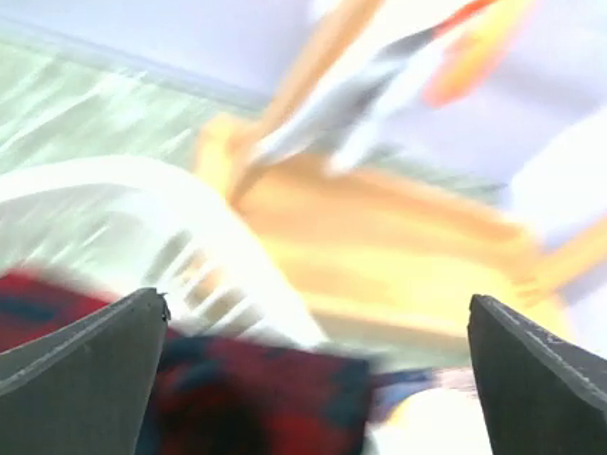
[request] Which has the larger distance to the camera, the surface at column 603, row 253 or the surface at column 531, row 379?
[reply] surface at column 603, row 253
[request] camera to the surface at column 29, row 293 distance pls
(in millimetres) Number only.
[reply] 384
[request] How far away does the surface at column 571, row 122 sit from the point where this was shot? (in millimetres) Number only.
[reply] 935
